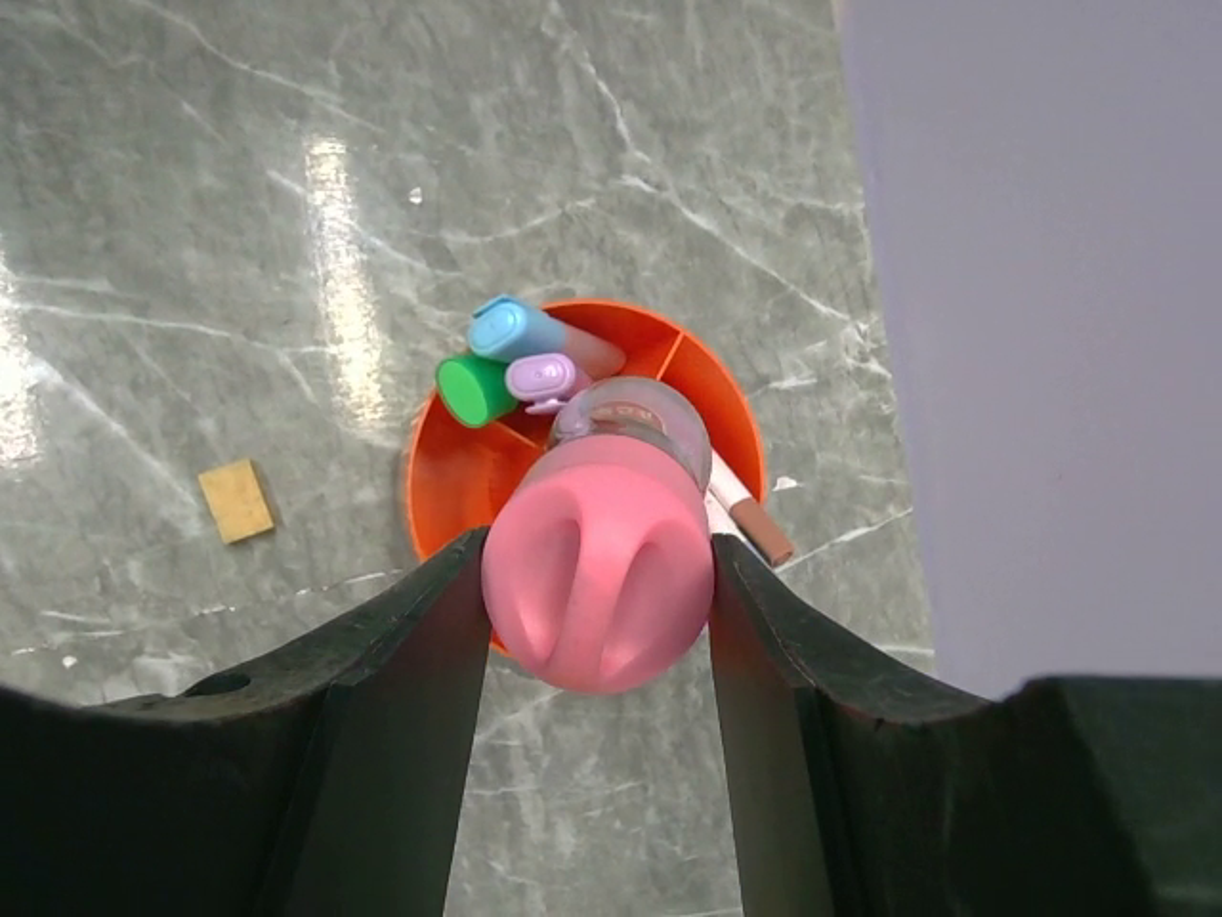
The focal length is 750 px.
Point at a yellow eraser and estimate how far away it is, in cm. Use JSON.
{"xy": [231, 486], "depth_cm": 32.4}
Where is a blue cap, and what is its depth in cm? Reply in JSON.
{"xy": [510, 329], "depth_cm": 25.3}
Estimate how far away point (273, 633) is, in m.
0.339
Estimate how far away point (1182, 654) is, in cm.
34.1
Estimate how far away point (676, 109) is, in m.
0.422
